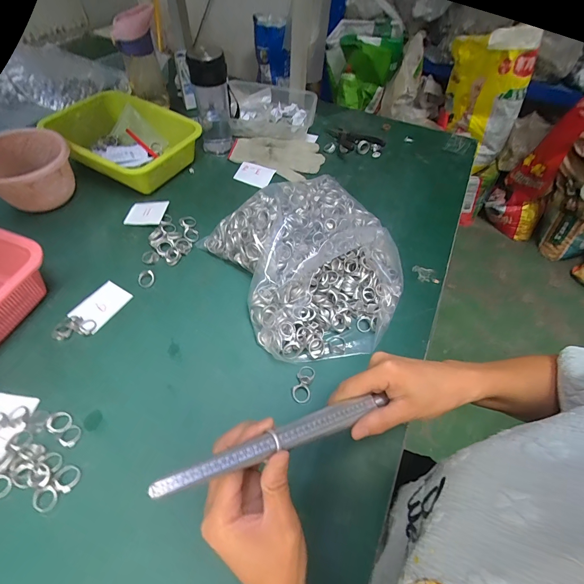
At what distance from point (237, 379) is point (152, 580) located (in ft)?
0.699

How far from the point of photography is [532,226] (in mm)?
1664

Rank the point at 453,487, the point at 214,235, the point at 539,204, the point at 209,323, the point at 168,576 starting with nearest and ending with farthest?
the point at 453,487
the point at 168,576
the point at 209,323
the point at 214,235
the point at 539,204

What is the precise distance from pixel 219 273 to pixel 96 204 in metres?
0.296

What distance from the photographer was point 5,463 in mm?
344

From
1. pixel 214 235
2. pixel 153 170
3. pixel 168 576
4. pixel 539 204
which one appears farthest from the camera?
pixel 539 204

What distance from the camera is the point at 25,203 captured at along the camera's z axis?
54.4 cm

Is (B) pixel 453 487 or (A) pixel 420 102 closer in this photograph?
(B) pixel 453 487

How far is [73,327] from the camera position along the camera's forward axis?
0.445 metres

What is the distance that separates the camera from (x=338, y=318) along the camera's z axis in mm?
465

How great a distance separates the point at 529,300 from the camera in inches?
61.82

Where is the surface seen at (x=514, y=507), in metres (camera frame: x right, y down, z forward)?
(0.134, 0.130, 0.192)

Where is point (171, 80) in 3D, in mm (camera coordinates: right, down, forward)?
(-327, -574, 863)

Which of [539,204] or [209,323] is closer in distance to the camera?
[209,323]

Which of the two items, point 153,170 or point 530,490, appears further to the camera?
point 153,170

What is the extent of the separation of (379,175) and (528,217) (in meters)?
1.398

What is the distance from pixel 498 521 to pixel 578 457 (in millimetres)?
64

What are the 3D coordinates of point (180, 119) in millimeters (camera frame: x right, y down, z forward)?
(-231, -358, 660)

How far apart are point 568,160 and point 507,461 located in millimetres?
1711

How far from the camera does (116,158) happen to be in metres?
0.644

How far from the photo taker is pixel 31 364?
1.373ft

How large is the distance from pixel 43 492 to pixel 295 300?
350 millimetres

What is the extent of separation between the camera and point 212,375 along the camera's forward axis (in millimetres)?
428
